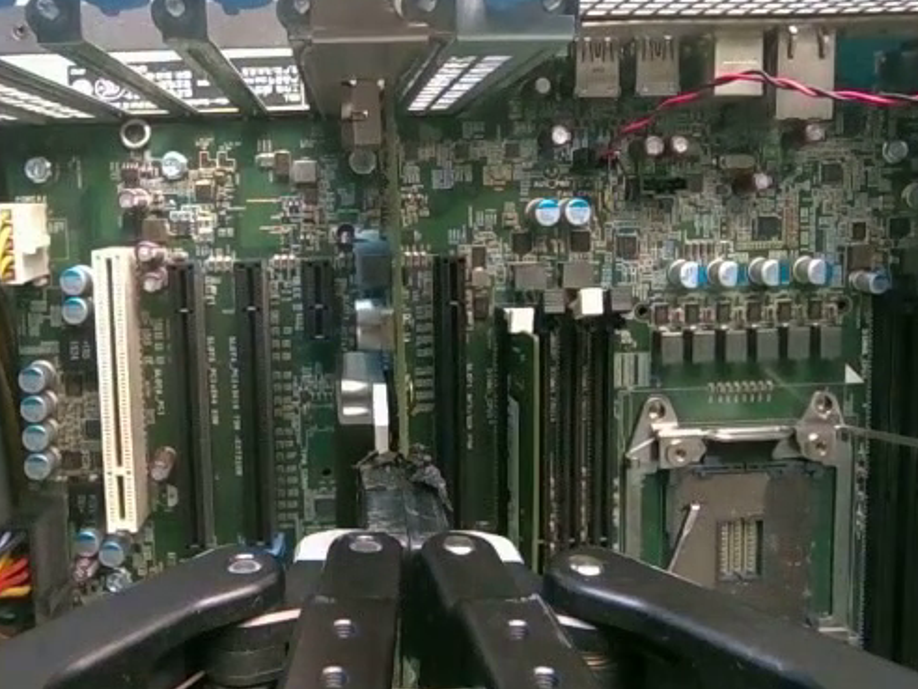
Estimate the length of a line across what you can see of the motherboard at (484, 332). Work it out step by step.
Physical span ≈ 27.4 cm
Edge pixels: (17, 311), (868, 350)
Apparent span = sqrt((868 - 17)^2 + (350 - 311)^2) = 852 px
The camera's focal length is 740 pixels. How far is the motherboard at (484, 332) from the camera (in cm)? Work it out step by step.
Distance from the camera = focal length * physical span / apparent span = 740 * 27.4 / 852 = 23.8 cm
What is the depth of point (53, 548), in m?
0.219
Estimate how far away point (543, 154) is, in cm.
22.9
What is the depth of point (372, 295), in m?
0.173
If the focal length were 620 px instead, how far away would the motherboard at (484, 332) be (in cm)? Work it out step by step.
Distance from the camera = focal length * physical span / apparent span = 620 * 27.4 / 852 = 19.9 cm
